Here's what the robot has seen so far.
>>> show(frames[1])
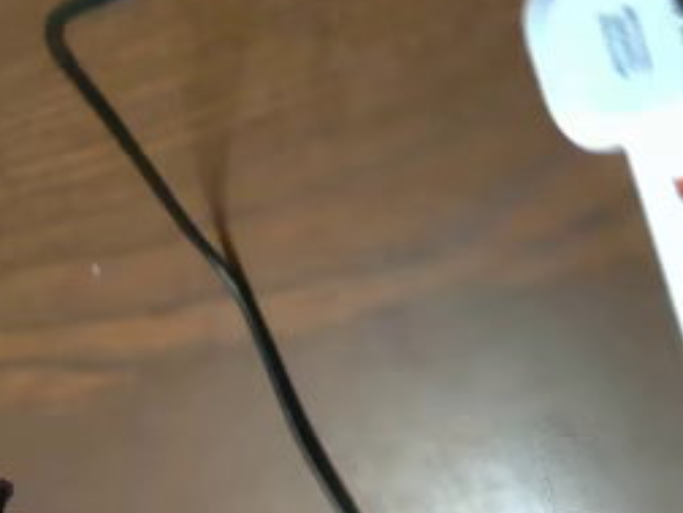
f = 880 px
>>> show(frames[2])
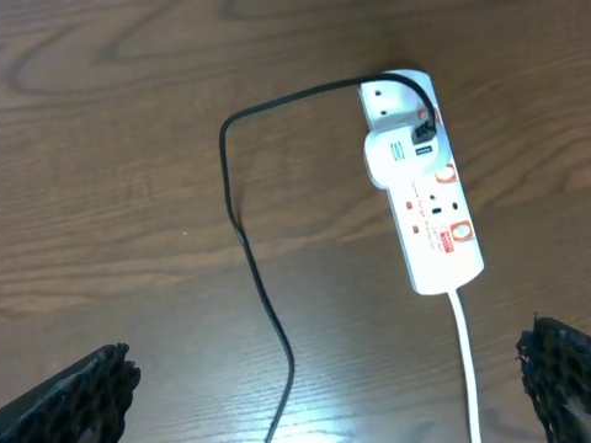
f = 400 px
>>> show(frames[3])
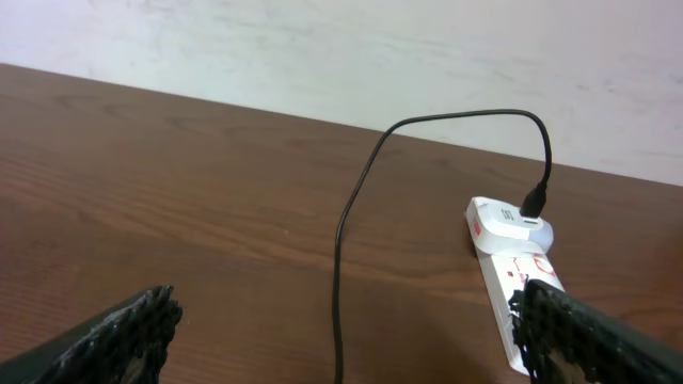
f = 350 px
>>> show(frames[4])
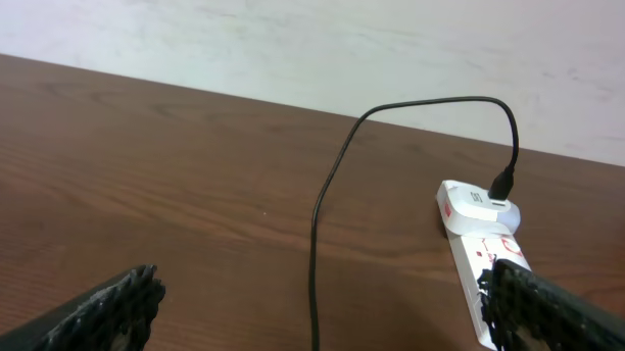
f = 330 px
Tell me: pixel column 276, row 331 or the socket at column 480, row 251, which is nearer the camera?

pixel column 276, row 331

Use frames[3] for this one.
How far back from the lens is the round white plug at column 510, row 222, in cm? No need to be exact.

approximately 32 centimeters

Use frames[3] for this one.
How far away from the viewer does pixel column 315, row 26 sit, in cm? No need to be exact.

approximately 54 centimeters

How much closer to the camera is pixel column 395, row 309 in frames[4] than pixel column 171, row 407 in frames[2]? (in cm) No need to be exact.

12 centimeters

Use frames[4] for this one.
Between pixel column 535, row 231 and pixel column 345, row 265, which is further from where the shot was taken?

pixel column 535, row 231

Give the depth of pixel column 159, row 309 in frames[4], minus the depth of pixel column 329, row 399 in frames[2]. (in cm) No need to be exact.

-28 centimeters

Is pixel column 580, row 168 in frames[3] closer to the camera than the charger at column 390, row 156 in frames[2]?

no

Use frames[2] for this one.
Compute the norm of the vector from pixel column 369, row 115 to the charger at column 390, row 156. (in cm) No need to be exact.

approximately 6 centimeters

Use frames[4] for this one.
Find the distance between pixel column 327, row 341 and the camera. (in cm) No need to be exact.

approximately 25 centimeters

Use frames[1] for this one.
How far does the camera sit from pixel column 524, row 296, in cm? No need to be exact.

approximately 29 centimeters

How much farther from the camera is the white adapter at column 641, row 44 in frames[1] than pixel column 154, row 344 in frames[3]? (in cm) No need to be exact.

13 centimeters

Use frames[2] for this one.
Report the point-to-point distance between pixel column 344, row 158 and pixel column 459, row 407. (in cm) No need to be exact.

approximately 26 centimeters

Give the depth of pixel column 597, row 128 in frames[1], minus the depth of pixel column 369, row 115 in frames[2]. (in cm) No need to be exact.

-14 centimeters

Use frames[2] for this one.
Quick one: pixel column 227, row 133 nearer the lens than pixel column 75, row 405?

no

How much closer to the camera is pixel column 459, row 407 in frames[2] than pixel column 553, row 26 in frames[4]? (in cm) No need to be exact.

13 centimeters

